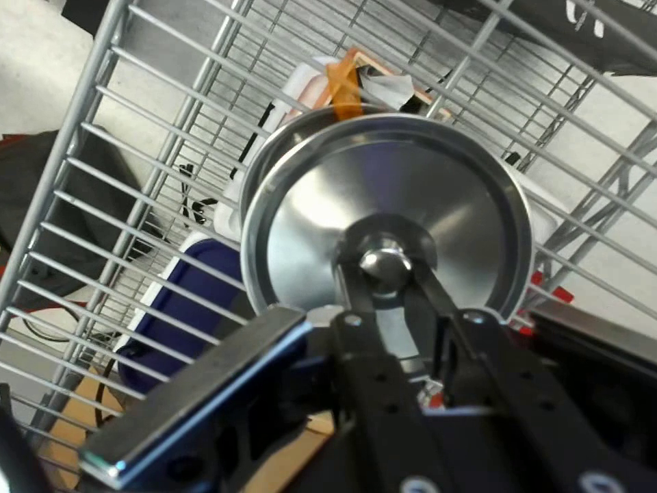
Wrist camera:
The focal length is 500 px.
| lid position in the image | (382,178) |
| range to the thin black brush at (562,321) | not visible |
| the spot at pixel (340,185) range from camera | 18.1cm |
